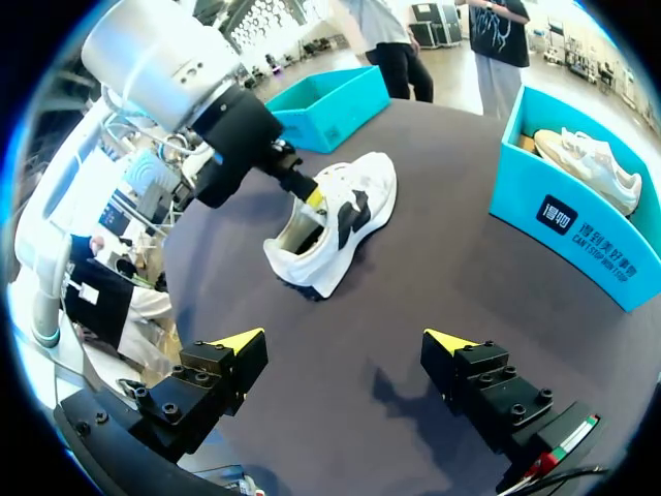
Question: Which is the closer of the two, the spot at [433, 416] or the spot at [375, 70]? Reply in plain English.
Answer: The spot at [433, 416] is closer to the camera.

Question: Which one's nearer, the spot at [370, 109] or the spot at [423, 372]? Reply in plain English.
Answer: Looks like the spot at [423, 372].

Question: Checking: how far is the spot at [381, 307] from my camera right now (millimeters)? Reply in plain English.
Answer: That's 301 millimeters.

Question: Tell me the distance between the camera and the spot at [346, 355]. Give it in millimeters. Reply in plain English.
Answer: The depth is 284 millimeters.

Question: Distance of the spot at [211, 363] from the lens (millimeters)? Reply in plain English.
Answer: Roughly 64 millimeters.

Question: Distance from the spot at [423, 372] to the spot at [211, 363] (millimeters)? Reply in plain English.
Answer: Roughly 256 millimeters in a straight line.

